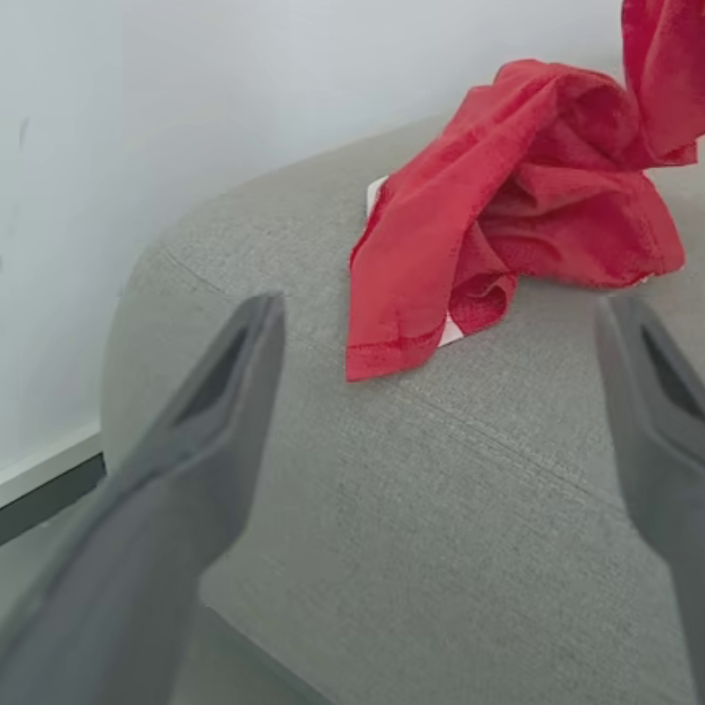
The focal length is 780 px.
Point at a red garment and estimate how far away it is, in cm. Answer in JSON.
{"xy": [521, 199], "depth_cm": 41.1}
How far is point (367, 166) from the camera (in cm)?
56.4
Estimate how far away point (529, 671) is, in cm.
36.5
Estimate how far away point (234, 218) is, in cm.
49.4
